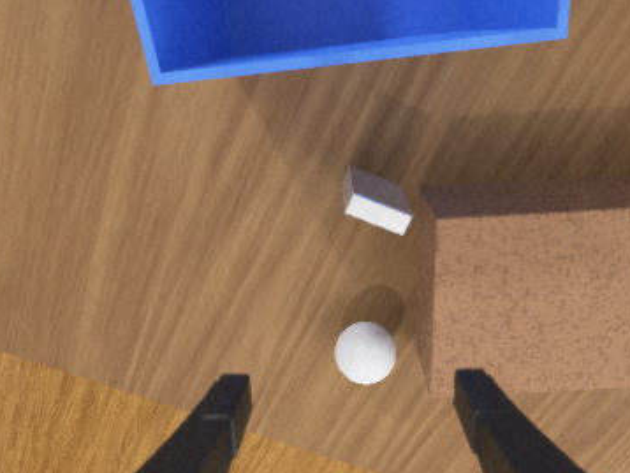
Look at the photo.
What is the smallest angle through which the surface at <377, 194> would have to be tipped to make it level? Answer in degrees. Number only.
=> 89
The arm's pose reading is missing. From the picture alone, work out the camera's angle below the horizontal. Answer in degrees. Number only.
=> 67
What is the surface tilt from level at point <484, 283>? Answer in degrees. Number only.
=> 0
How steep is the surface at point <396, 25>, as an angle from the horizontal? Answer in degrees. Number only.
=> 0
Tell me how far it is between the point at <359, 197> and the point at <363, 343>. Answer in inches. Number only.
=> 4.1
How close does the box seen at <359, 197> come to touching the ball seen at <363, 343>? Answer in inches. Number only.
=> 3.0
